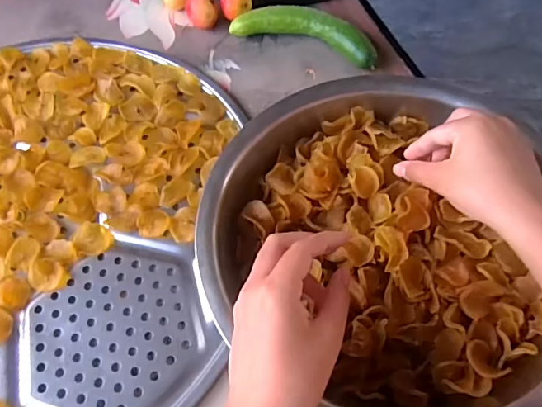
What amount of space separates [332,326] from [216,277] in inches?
4.20

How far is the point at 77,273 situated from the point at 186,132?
0.189 metres

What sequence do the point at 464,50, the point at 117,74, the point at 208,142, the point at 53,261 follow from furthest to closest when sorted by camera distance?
the point at 464,50, the point at 117,74, the point at 208,142, the point at 53,261

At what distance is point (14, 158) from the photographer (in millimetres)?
515

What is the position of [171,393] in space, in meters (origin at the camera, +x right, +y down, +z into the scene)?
(-0.084, 0.159, 0.397)

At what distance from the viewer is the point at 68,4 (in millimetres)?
657

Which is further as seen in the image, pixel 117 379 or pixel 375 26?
pixel 375 26

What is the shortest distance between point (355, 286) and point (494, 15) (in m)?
1.626

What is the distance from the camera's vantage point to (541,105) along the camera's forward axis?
4.722 feet

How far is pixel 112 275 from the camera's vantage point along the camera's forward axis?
455 millimetres

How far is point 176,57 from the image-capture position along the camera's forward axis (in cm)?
59.8

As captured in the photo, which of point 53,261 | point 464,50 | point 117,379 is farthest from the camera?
point 464,50

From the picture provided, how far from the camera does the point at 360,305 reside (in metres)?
0.385

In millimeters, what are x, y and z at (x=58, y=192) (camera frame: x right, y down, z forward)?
(-223, -11, 492)

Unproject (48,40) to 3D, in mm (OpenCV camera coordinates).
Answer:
(-290, -212, 612)

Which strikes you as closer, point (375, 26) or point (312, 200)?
point (312, 200)

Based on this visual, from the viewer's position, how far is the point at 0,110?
55.2cm

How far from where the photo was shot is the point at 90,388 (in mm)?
400

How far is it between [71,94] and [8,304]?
0.835 feet

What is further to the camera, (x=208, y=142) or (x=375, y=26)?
(x=375, y=26)

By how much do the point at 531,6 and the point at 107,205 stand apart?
1.766 m

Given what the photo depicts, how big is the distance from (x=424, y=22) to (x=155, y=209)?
149.5 centimetres

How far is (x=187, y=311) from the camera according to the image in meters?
0.432
